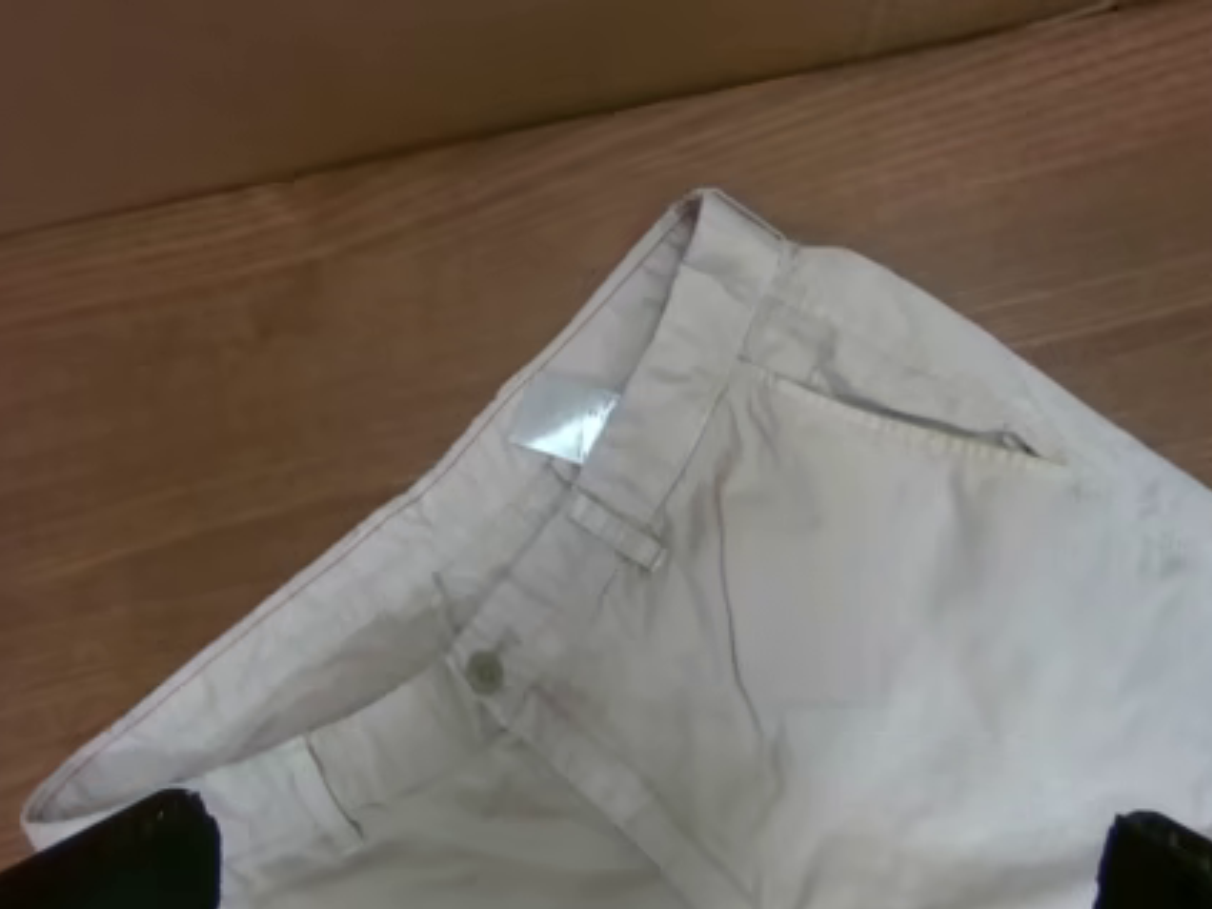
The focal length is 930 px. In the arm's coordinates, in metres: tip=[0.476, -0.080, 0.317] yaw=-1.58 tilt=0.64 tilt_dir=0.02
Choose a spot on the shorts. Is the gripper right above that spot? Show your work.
Shorts: at (670, 747)
Going straight down, the gripper lands at: (671, 726)
Error right in the picture ≈ 0.000 m
Error up in the picture ≈ -0.009 m
Picture right, in the arm's axes = (cos(yaw), sin(yaw)) = (cos(-1.58), sin(-1.58)) = (-0.009, -1.000)
Picture up, in the arm's axes = (-sin(yaw), cos(yaw)) = (1.000, -0.009)
Move = error right × picture right + error up × picture up = 0.000 × (-0.009, -1.000) + (-0.009) × (1.000, -0.009) = (-0.009, 0.000) m
Target = tip + move = (0.476, -0.080) + (-0.009, 0.000) = (0.467, -0.080) m
Distance to move = √((-0.009)² + 0.000²) = 0.009 m
Lined up (within 0.02 m)? 0.009 < 0.02, so yes
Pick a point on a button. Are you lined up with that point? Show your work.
Button: at (484, 667)
Going straight down, the gripper lands at: (671, 726)
Error right in the picture ≈ -0.084 m
Error up in the picture ≈ 0.025 m
Picture right, in the arm's axes = (cos(yaw), sin(yaw)) = (cos(-1.58), sin(-1.58)) = (-0.009, -1.000)
Picture up, in the arm's axes = (-sin(yaw), cos(yaw)) = (1.000, -0.009)
Move = error right × picture right + error up × picture up = -0.084 × (-0.009, -1.000) + 0.025 × (1.000, -0.009) = (0.026, 0.084) m
Target = tip + move = (0.476, -0.080) + (0.026, 0.084) = (0.502, 0.004) m
Distance to move = √(0.026² + 0.084²) = 0.088 m
Lined up (within 0.02 m)? 0.088 ≥ 0.02, so no
